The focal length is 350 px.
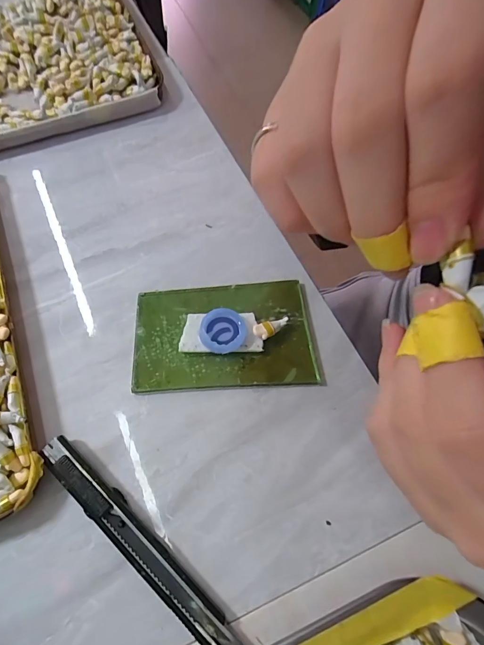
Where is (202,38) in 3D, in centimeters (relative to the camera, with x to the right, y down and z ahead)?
(-19.0, -120.2, 170.2)

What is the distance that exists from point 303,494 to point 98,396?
123 mm

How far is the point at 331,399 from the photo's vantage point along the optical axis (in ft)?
0.65

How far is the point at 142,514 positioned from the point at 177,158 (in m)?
0.25

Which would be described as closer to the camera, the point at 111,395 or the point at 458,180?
the point at 458,180

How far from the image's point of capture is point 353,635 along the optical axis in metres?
0.13

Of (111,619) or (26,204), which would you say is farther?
(26,204)

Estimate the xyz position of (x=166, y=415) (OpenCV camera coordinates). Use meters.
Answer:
(-0.043, 0.054, 0.184)

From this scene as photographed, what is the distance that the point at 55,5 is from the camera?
0.30m

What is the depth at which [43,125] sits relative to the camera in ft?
0.86

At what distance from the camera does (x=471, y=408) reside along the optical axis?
93 millimetres

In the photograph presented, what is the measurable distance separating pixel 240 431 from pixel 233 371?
0.03 meters

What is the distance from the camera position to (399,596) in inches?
5.38

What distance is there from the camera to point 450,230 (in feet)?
0.34

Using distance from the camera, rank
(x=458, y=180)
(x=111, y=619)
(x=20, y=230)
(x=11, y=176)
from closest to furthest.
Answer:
1. (x=458, y=180)
2. (x=111, y=619)
3. (x=20, y=230)
4. (x=11, y=176)

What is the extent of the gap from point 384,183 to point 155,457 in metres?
0.15

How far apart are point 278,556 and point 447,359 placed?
0.410ft

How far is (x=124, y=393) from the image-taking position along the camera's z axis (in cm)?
18.7

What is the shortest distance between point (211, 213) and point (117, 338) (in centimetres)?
11.1

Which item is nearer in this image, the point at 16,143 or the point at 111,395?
the point at 111,395

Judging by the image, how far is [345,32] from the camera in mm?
113

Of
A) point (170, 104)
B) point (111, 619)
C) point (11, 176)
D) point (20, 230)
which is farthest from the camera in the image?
point (170, 104)

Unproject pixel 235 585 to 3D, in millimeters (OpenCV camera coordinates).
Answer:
(-4, 125, 147)
